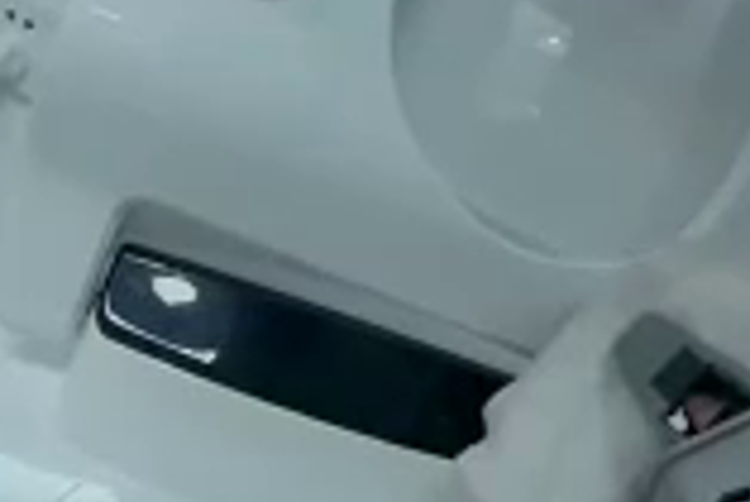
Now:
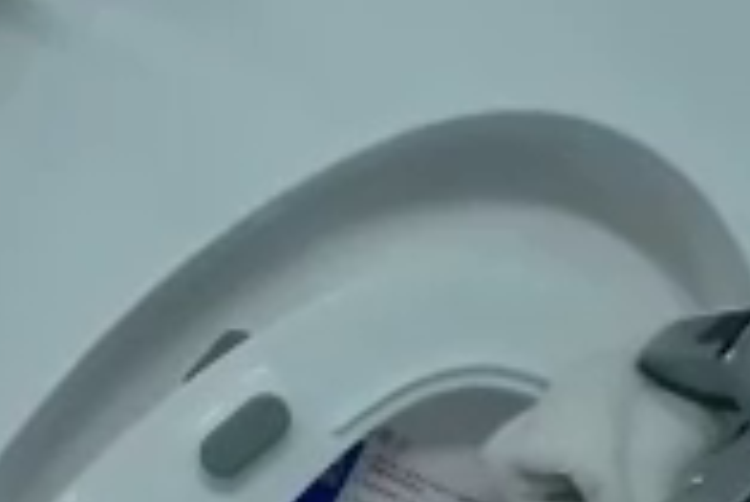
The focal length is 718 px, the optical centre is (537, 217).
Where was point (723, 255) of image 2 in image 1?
out of view
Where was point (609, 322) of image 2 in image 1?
out of view
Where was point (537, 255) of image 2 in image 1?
out of view
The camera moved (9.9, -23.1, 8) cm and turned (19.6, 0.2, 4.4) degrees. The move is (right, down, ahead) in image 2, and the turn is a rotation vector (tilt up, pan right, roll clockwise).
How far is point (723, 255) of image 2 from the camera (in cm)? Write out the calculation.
In image 1: out of view, so can't triangulate
Depth by eye ≈ 37.0 cm
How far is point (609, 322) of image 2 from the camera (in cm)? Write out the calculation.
In image 1: out of view, so can't triangulate
Depth by eye ≈ 36.7 cm
